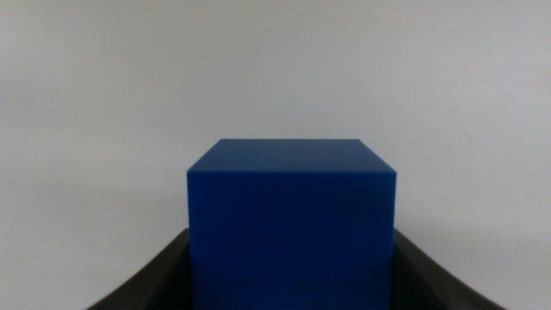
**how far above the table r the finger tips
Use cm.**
17.9 cm

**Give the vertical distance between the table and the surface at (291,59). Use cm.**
0.0 cm

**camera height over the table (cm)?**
29.7 cm

